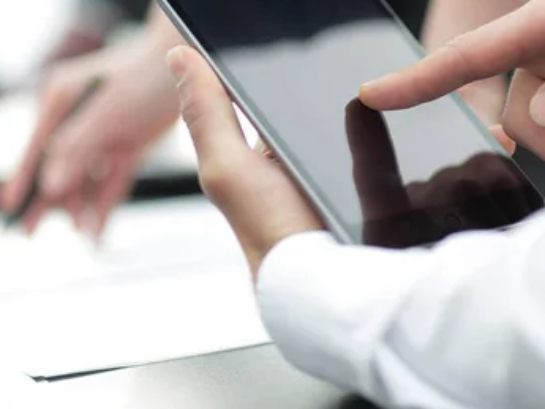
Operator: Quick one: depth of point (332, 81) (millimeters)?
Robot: About 797 millimeters
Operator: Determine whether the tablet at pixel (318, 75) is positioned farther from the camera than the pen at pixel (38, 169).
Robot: No
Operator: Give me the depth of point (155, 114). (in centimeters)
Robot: About 113.6 centimeters
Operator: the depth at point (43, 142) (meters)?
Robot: About 1.155 meters
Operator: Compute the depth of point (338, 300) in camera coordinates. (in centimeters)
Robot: About 65.8 centimeters
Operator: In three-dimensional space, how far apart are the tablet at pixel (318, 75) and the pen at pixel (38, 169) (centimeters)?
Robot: About 38.7 centimeters
